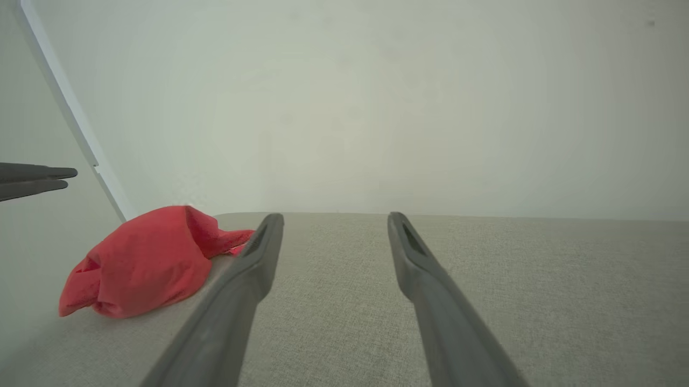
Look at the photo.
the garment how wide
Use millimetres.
Approximately 105 mm.
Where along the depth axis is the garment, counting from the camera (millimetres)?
Looks like 266 mm.
